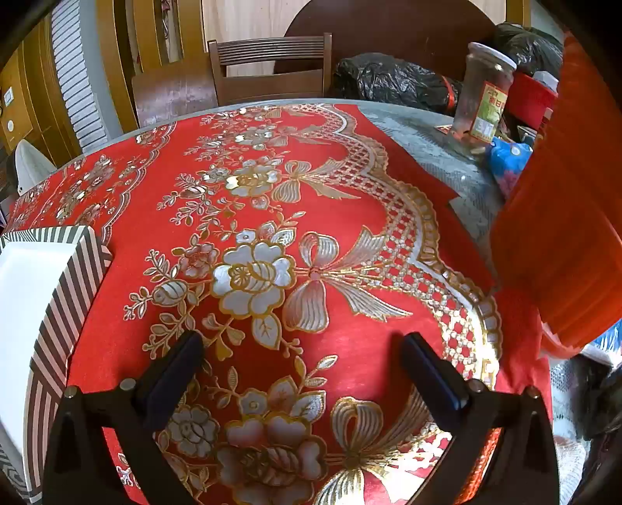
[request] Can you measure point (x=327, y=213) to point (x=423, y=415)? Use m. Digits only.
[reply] 0.144
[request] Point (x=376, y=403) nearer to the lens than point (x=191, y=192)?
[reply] yes
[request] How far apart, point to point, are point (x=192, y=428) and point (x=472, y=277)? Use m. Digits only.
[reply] 0.184
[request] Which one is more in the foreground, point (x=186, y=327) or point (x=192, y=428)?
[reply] point (x=192, y=428)
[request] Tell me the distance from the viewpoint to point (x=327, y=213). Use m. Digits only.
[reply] 0.169
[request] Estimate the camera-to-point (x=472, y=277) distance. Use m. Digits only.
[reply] 0.127
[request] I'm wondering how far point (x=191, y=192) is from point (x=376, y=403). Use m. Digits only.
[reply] 0.210
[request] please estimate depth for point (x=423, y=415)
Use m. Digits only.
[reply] 0.088
